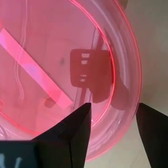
The pink plate near (44,70) lies at roughly 116 mm from the camera.
Out of the surface at (15,130) and the surface at (114,10), the one further from the camera is the surface at (15,130).
The surface at (28,77) appears at a camera distance of 124 mm.
The distance between the lens and the surface at (157,149) is 73 mm.
Judging by eye, the surface at (124,104) is 106 mm from the camera.
In this image, the depth of the surface at (129,51) is roughly 93 mm.
Measured point to point, the surface at (157,149) and the pink plate near (44,70) are 91 mm apart.
